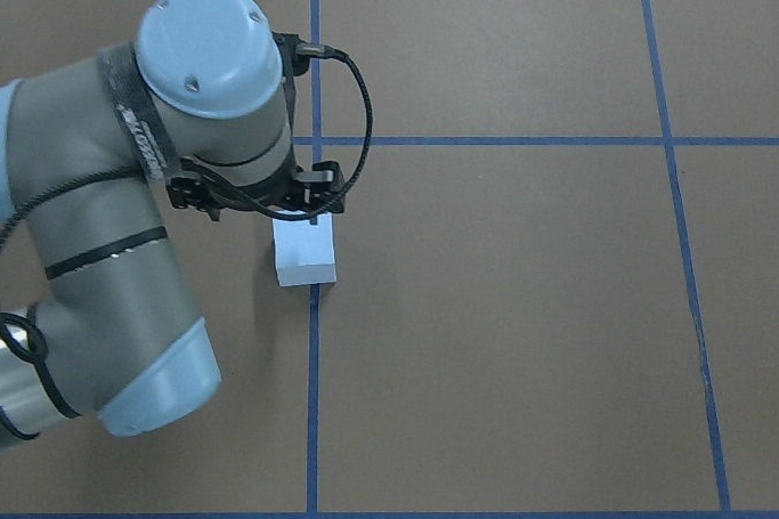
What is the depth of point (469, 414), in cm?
79.2
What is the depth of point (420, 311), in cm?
82.8
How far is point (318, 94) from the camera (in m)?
0.92
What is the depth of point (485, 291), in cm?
83.8
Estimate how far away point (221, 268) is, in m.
0.85
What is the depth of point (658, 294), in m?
0.84
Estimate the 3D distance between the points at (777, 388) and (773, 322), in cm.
6.9
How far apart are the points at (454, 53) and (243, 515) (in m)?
0.56
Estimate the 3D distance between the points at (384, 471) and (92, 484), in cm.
28.1
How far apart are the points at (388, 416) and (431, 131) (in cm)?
32.2
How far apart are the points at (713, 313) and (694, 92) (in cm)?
26.8
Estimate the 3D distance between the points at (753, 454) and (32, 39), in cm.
90.2
